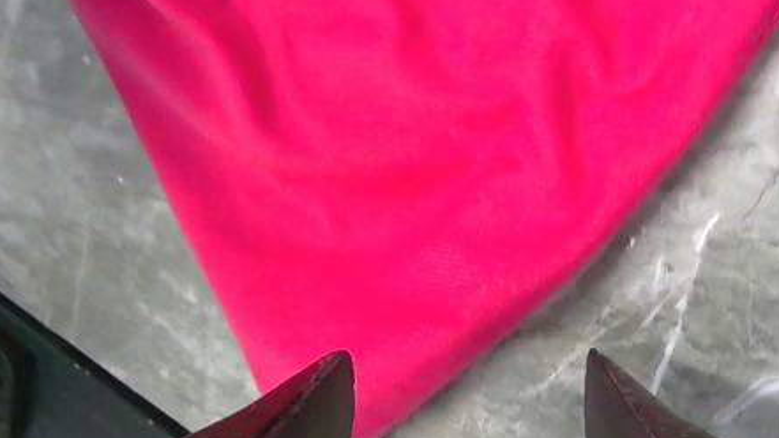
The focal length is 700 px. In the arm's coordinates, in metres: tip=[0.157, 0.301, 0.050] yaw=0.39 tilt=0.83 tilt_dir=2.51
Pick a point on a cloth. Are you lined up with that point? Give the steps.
Cloth: pixel (408, 87)
Spot straight below the gripper: (546, 333)
Gap right in the image ≈ -0.034 m
Gap up in the image ≈ 0.063 m
Image right, in the arm's axes = (cos(yaw), sin(yaw)) = (cos(0.39), sin(0.39)) = (0.925, 0.380)
Image up, in the arm's axes = (-sin(yaw), cos(yaw)) = (-0.380, 0.925)
Move = gap right × image right + gap up × image up = -0.034 × (0.925, 0.380) + 0.063 × (-0.380, 0.925) = (-0.055, 0.045) m
Goal = tip + move = (0.157, 0.301) + (-0.055, 0.045) = (0.102, 0.346) m
Length of the move = √((-0.055)² + 0.045²) = 0.071 m
Lined up (within 0.02 m)? 0.071 ≥ 0.02, so no
